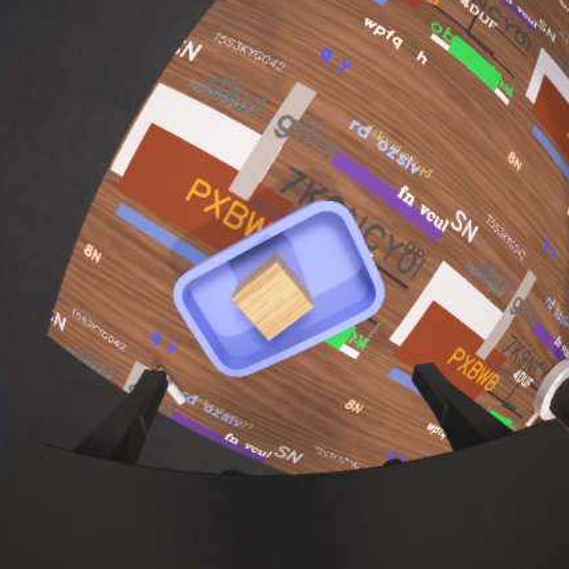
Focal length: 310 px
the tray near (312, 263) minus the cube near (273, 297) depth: 1.5 inches.
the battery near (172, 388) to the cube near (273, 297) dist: 5.9 inches.
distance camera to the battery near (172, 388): 11.1 inches.
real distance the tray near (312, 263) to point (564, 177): 12.3 inches.
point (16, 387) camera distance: 41.1 inches.
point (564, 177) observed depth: 9.5 inches.
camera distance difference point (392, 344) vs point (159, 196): 1.6 inches.
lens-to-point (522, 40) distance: 7.8 inches.
